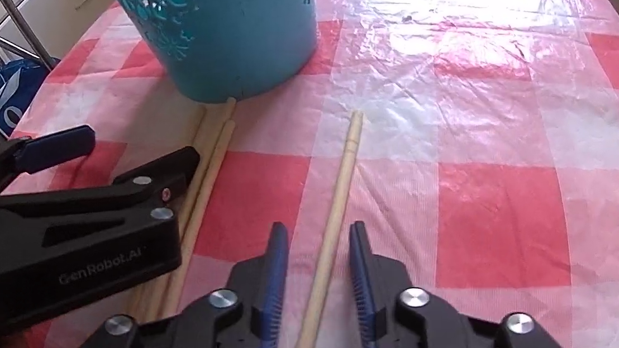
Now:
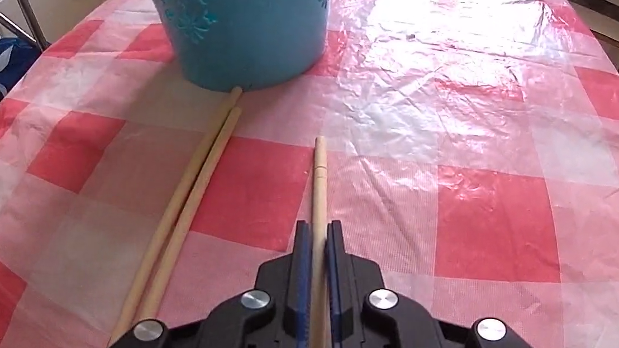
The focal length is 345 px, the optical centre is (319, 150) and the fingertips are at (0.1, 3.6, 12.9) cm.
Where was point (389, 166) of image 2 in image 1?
[387, 169]
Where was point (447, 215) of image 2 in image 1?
[448, 219]
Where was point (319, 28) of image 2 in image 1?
[305, 24]
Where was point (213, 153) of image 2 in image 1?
[210, 172]
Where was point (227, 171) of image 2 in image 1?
[224, 189]
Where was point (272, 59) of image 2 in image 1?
[260, 65]
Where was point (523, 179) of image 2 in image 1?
[532, 171]
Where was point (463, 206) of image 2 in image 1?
[465, 208]
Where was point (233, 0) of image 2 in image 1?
[206, 14]
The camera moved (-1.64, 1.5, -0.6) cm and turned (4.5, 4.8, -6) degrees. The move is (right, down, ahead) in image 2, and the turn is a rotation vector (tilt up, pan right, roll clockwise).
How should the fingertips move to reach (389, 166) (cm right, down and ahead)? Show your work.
Match in image 1: (387, 169)
Lens distortion: small
Without the rotation = (387, 169) rotated by (-4.5, -4.8, 6) degrees = (354, 201)
Disparity in x = 354 - 389 = -35 px
Pixels from centre = 354 - 319 = 35 px
Depth = (focal length * move right - pixels from centre * move ahead) / disparity = (345 * (-1.64) - 35 * (-0.6)) / (-35) = (-565.8 - (-21)) / (-35) = -544.8 / (-35) = 15.6 cm
Right of the camera = (x - centre x) * depth / focal length = (389 - 319) * 15.6 / 345 = 3.2 cm
Down from the camera = (y - centre y) * depth / focal length = (166 - 150) * 15.6 / 345 = 0.7 cm
Offset = (right, down, depth) - fingertips = (3.2, 0.7, 15.6) - (0.1, 3.6, 12.9) = (3.1, -2.9, 2.7) cm
Between the fingers? no
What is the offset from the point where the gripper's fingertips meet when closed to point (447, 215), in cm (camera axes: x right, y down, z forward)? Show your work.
Match in image 1: (448, 219)
Lens distortion: small
Without the rotation = (448, 219) rotated by (-4.5, -4.8, 6) degrees = (409, 257)
Disparity in y = 257 - 215 = 42 px
Pixels from centre = 257 - 150 = 107 px
Depth = (focal length * move down - pixels from centre * move ahead) / disparity = (345 * 1.5 - 107 * (-0.6)) / 42 = (517.5 - (-64.2)) / 42 = 581.7 / 42 = 13.9 cm
Right of the camera ~ 5.5 cm
Down from the camera ~ 2.8 cm
Offset = (right, down, depth) - fingertips = (5.5, 2.8, 13.9) - (0.1, 3.6, 12.9) = (5.4, -0.8, 1.0) cm
Between the fingers? no
